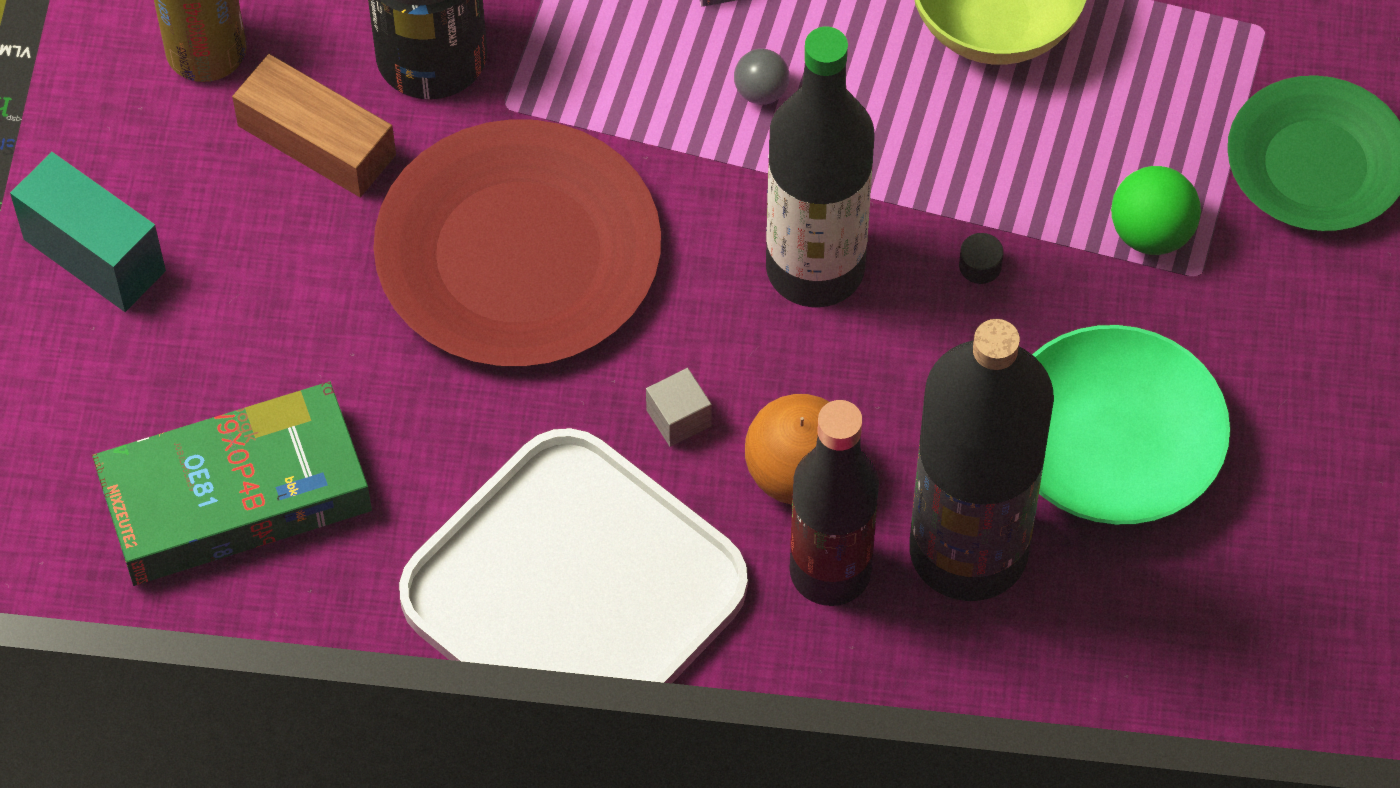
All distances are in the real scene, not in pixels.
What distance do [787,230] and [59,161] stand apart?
0.554 m

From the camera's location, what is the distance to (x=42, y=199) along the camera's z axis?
2.946m

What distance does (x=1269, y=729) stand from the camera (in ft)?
9.227

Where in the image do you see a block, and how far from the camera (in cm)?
(88,231), 293.2 cm

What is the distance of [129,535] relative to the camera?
2.842m

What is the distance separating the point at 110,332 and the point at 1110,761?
3.527ft

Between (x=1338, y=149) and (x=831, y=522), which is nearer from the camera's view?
(x=831, y=522)

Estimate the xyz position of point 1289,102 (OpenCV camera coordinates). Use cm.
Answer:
(45.7, -22.6, 305.1)

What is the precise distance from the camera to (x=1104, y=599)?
2.862 metres

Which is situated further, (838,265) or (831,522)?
(838,265)

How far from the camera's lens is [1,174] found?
4.044 meters

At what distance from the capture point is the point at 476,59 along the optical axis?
10.008ft

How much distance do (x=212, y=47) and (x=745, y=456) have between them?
538mm

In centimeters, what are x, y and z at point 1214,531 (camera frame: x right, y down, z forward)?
(37.8, 10.1, 288.8)

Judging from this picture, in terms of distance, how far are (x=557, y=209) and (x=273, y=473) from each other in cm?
32.1

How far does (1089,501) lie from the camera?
9.483 ft

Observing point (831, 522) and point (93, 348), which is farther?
point (93, 348)

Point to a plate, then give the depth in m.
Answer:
[1317, 153], 3.039 m

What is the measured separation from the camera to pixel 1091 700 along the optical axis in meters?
2.823
